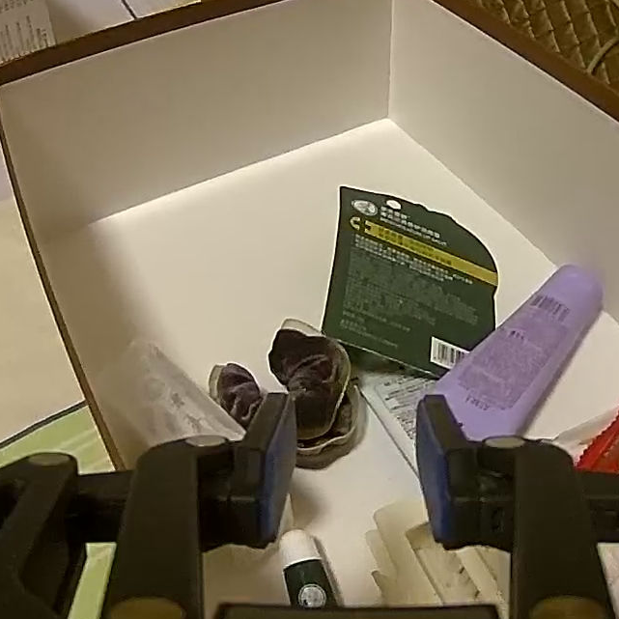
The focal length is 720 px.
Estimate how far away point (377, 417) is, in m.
0.32
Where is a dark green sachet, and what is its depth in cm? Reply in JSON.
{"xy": [408, 278], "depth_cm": 34.7}
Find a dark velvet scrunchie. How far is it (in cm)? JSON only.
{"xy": [312, 370], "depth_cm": 29.7}
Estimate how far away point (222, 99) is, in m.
0.40
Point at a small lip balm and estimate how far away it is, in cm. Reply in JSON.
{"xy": [304, 573], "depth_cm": 24.8}
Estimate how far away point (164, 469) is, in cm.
9.3
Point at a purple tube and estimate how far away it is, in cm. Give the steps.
Pixel: (520, 355)
Opposite edges: (501, 322), (556, 382)
Size in the image = sqrt((556 - 501)^2 + (382 - 322)^2) = 81 px
Physical size ≈ 3.7 cm
Depth = focal length * physical size / size in the image = 720 * 3.7 / 81 = 32.9 cm
